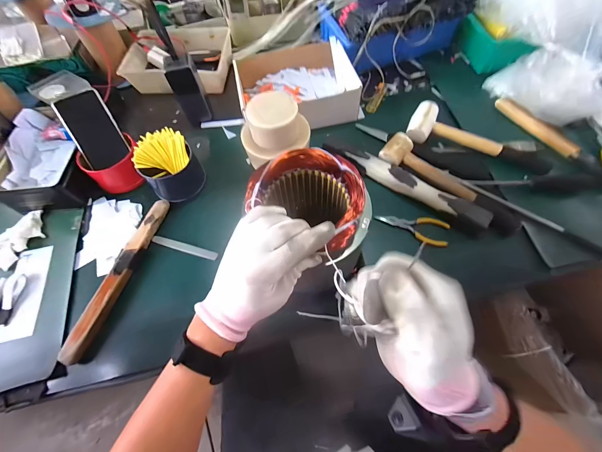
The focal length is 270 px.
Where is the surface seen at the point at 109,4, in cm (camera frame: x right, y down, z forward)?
(-43.6, -50.3, 61.8)

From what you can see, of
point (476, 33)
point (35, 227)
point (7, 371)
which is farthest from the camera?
point (476, 33)

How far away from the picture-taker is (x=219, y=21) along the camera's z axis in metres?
0.716

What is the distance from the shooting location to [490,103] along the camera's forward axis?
1.967 feet

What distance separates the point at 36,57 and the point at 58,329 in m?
0.656

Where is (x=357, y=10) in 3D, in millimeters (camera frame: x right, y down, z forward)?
(126, -478, 603)

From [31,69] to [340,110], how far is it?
733 mm

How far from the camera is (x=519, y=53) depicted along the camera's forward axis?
0.614 meters

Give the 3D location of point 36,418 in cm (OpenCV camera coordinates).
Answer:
(-109.3, 79.5, 112.3)

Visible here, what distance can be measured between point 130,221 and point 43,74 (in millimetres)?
486

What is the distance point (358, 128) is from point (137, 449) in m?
0.602

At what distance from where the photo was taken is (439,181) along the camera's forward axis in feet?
1.598

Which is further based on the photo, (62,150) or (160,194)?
(62,150)

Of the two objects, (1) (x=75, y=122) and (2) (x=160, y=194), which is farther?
(1) (x=75, y=122)

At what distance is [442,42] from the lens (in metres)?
0.633

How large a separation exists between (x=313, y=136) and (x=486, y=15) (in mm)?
475

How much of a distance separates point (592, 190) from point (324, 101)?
0.520 meters

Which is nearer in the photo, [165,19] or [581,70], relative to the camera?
[581,70]

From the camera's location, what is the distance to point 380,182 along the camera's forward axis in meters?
0.512

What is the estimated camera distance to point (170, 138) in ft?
1.622

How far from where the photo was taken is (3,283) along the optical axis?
0.448 metres

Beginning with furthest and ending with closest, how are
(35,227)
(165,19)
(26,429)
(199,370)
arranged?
(26,429) → (165,19) → (35,227) → (199,370)

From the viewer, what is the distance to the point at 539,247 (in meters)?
0.442
